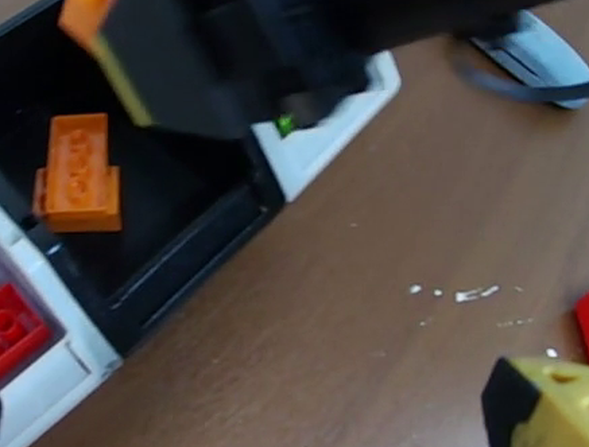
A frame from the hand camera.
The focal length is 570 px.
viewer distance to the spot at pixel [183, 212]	32.3 cm.
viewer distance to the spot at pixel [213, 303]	30.0 cm.
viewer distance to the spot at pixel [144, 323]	25.4 cm.
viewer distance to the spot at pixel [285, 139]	30.1 cm.
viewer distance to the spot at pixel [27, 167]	31.9 cm.
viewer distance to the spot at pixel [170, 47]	15.0 cm.
